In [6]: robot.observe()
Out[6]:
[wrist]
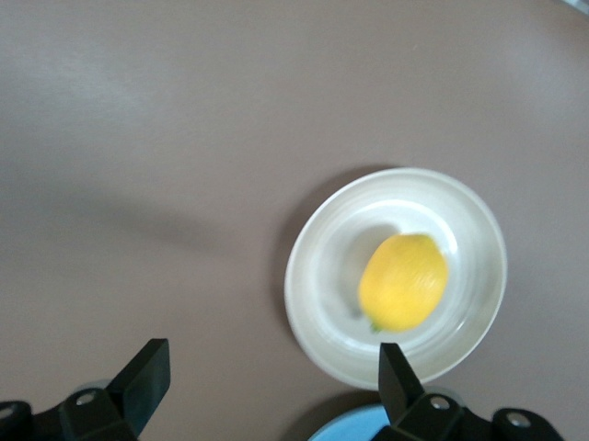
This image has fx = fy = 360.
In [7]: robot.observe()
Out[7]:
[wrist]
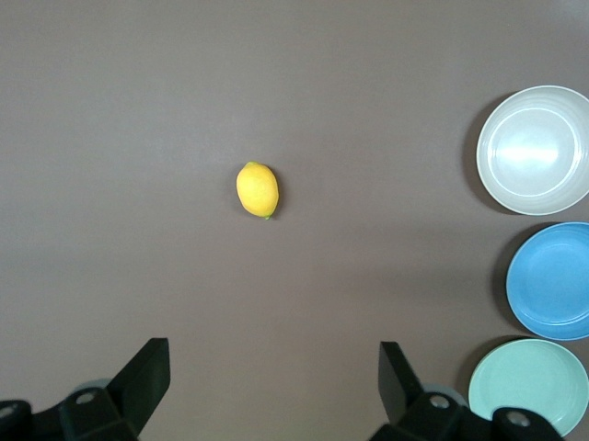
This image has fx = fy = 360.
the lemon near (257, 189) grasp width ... 3 inches.
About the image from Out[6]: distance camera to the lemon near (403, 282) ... 10 inches.
